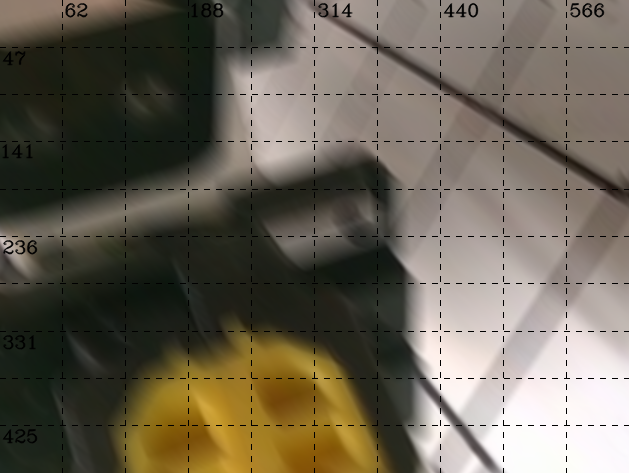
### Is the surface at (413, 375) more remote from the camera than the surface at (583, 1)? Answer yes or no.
no

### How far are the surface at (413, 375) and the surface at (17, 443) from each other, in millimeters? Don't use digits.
eighty-five millimetres

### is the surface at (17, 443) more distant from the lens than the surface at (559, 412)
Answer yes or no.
no

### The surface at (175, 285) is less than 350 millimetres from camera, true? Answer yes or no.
yes

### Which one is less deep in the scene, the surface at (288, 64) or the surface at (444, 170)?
the surface at (444, 170)

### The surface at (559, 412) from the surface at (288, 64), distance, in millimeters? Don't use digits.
three hundred thirty-nine millimetres

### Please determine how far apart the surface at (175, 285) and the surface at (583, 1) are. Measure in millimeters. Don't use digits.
two hundred fifty-six millimetres

